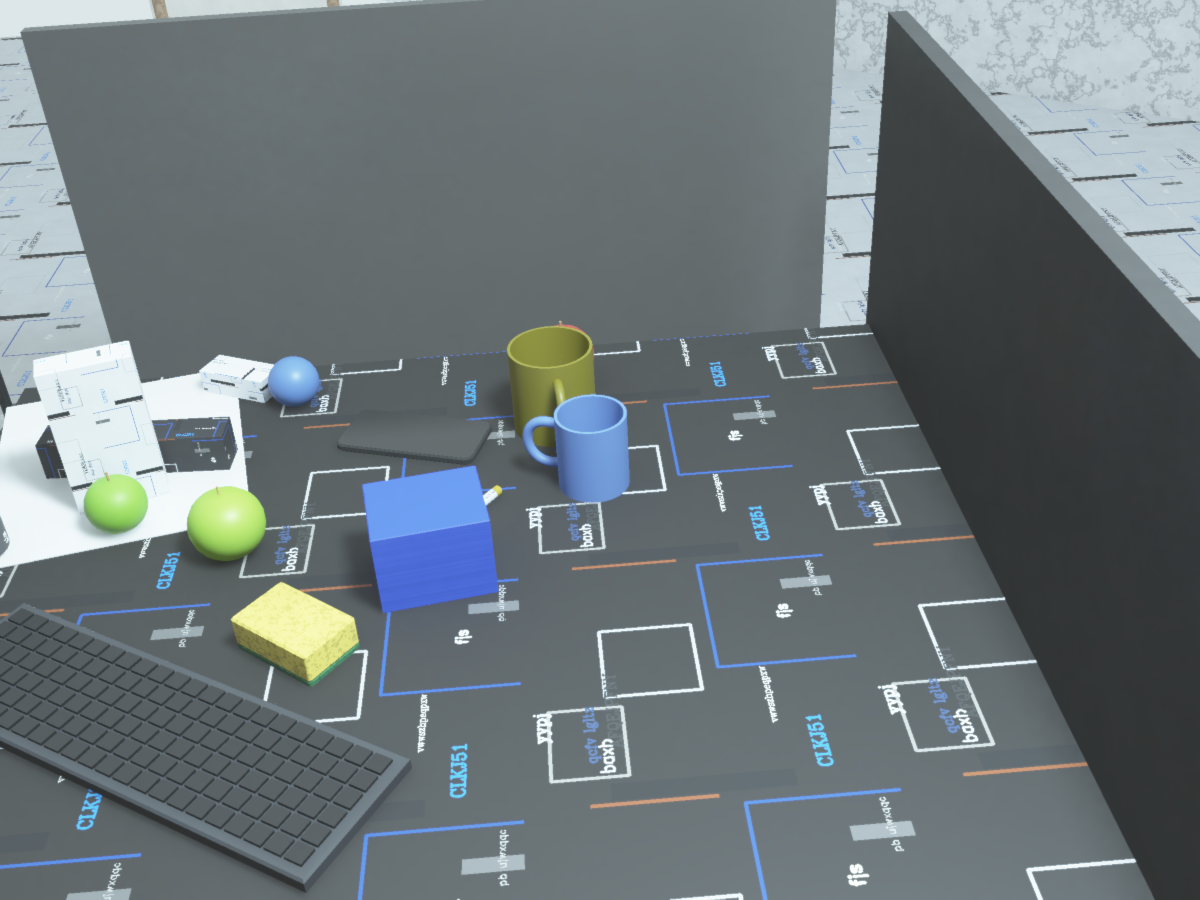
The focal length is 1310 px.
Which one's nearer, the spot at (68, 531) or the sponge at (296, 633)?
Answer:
The sponge at (296, 633)
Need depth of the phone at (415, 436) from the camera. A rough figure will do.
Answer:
About 5 feet
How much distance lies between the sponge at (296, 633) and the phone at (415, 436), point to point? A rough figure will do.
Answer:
About 1 foot
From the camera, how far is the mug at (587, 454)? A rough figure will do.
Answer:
About 4 feet
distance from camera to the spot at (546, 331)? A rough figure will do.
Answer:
About 5 feet
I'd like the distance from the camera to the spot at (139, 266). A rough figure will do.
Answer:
About 6 feet
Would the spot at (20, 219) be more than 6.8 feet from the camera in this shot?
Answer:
Yes
